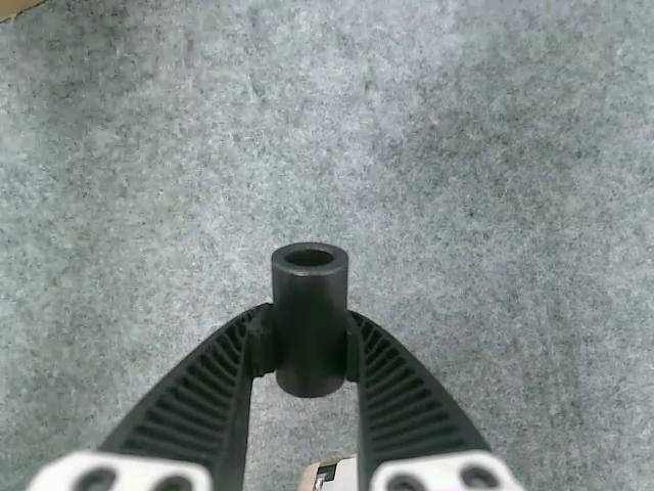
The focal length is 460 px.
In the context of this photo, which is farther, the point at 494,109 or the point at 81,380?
the point at 81,380

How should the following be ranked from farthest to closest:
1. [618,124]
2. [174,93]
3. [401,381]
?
[174,93], [618,124], [401,381]

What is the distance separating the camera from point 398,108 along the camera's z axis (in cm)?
23.1

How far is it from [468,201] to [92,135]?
0.657 ft

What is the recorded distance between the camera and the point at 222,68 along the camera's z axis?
0.784 feet

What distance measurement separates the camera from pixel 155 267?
246 millimetres

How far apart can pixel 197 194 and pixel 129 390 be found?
11.1 centimetres

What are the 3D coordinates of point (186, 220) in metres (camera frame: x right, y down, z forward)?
(-0.079, -0.013, 0.243)

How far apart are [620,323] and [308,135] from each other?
0.179 m

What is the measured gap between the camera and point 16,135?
0.252 m

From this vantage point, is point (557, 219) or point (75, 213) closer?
point (557, 219)

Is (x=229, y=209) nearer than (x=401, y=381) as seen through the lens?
No

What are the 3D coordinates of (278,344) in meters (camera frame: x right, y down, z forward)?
(-0.016, 0.026, 0.124)

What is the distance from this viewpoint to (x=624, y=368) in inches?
8.78

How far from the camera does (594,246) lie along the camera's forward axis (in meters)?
0.223

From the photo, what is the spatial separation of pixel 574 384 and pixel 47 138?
0.301 m

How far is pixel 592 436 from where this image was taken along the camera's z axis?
0.225 meters

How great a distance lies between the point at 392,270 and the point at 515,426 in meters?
0.097

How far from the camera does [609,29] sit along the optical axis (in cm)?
22.1

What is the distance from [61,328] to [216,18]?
0.185 meters

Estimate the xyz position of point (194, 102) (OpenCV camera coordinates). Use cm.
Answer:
(-7.4, -7.5, 24.1)

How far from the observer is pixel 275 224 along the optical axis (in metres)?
0.239

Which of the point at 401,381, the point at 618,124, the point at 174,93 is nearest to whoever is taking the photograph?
the point at 401,381
